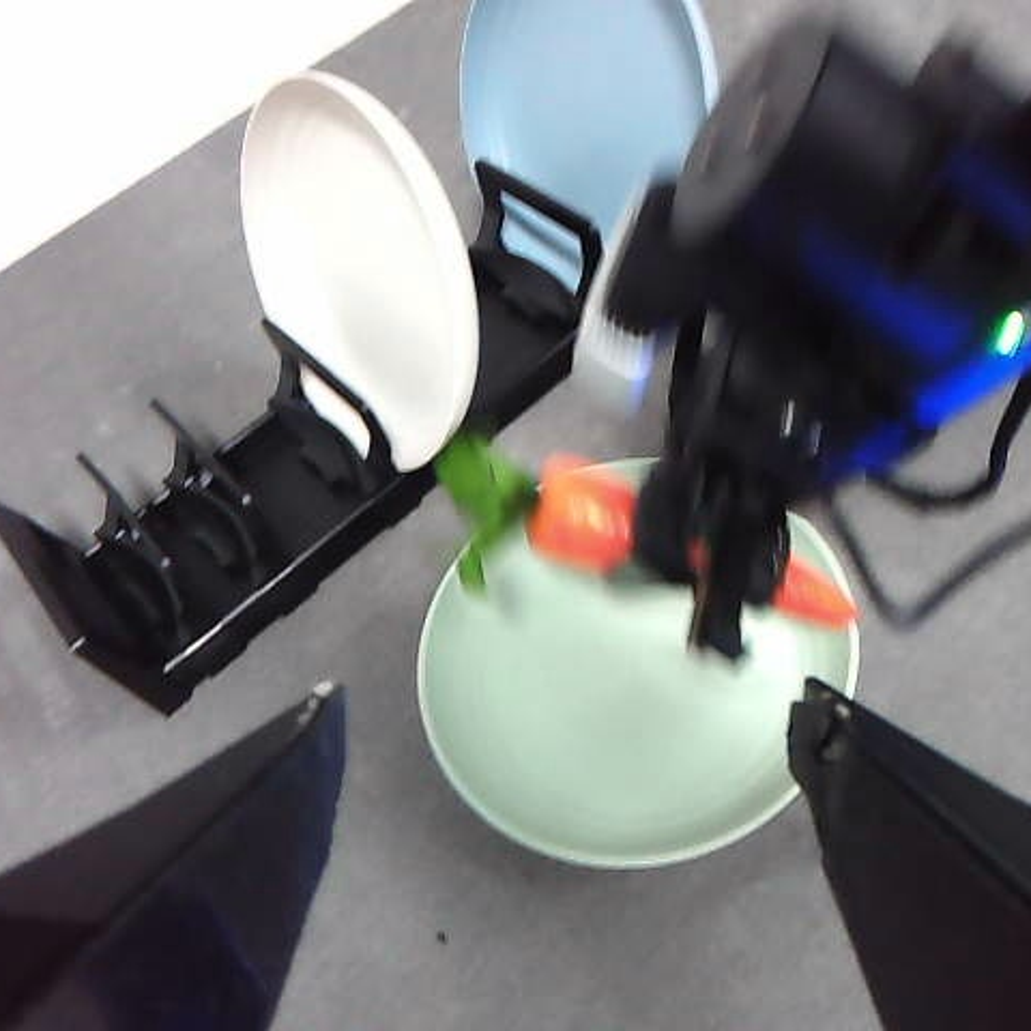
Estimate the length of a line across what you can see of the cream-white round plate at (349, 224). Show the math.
True span ≈ 19.3 cm
Opposite edges: (286, 79), (435, 452)
Apparent span = √((435 - 286)² + (452 - 79)²) = 402 px
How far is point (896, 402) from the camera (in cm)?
27.1
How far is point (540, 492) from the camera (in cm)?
34.3
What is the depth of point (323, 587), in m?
0.527
